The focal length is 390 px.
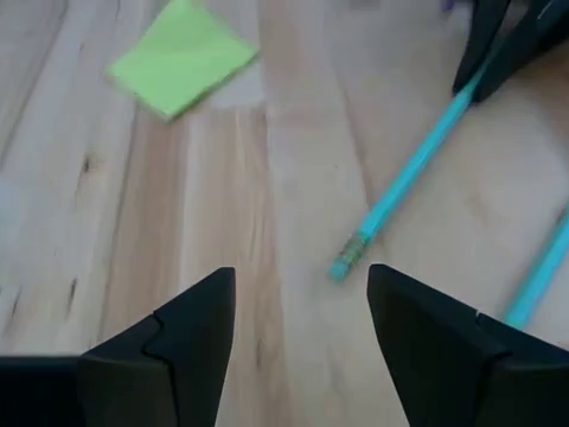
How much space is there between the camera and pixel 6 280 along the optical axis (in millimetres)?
175

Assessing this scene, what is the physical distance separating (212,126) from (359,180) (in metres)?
0.09

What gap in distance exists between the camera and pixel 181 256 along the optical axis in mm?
173

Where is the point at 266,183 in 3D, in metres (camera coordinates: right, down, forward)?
(-0.009, -0.015, 0.191)

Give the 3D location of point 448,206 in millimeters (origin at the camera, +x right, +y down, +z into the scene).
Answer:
(73, -3, 173)

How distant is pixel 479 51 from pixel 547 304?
0.12 meters

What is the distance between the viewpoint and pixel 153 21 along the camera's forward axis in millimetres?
285

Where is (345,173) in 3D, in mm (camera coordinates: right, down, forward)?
(30, -19, 189)

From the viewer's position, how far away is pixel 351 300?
0.15 meters

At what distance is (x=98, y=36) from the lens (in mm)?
283

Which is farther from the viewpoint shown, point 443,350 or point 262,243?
point 262,243

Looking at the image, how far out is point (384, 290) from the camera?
0.09m

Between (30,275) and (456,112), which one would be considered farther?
(456,112)

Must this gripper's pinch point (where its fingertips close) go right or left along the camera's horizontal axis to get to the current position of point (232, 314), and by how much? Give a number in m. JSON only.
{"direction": "left", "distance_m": 0.019}

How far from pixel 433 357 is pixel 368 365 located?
0.07 metres

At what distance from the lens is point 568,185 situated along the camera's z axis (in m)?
0.17

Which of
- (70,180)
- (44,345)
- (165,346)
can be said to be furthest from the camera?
(70,180)

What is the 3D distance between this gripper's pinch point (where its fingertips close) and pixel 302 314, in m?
0.05

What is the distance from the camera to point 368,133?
0.20 meters

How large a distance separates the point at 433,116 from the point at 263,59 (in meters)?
0.11

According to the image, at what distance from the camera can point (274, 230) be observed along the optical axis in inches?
6.92

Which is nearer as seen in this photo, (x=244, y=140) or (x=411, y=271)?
(x=411, y=271)

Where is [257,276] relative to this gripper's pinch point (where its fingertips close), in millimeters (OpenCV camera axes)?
(-17, 7, 54)

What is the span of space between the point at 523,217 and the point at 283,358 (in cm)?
11.7

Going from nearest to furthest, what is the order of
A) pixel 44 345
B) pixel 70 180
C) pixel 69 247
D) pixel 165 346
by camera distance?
pixel 165 346, pixel 44 345, pixel 69 247, pixel 70 180

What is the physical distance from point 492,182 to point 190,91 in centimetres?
17.2

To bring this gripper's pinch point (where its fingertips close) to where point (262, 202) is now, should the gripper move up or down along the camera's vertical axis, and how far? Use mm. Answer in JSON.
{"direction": "up", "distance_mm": 25}
